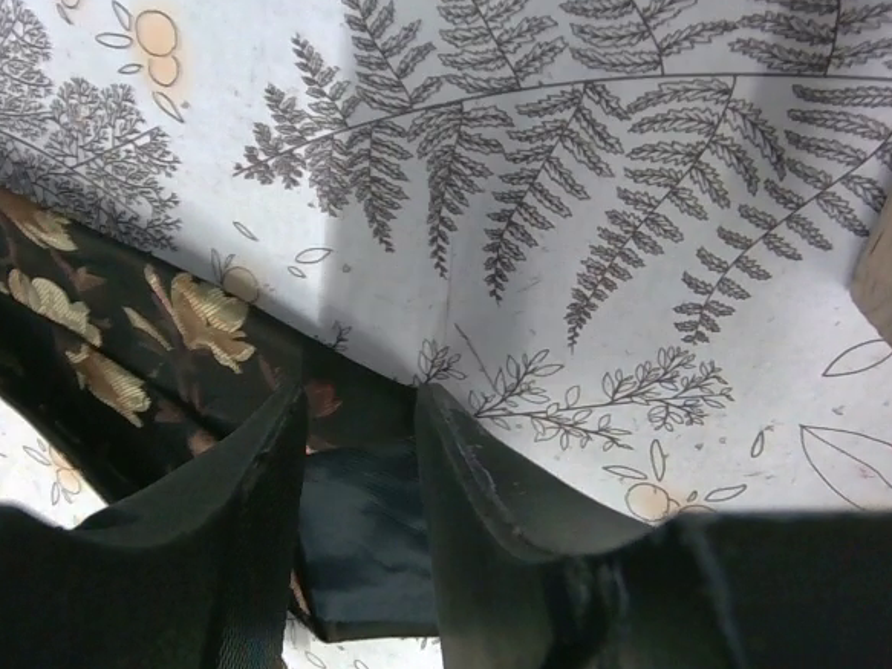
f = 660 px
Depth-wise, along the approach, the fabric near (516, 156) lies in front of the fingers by 2.5 centimeters.
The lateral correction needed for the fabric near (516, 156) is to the right.
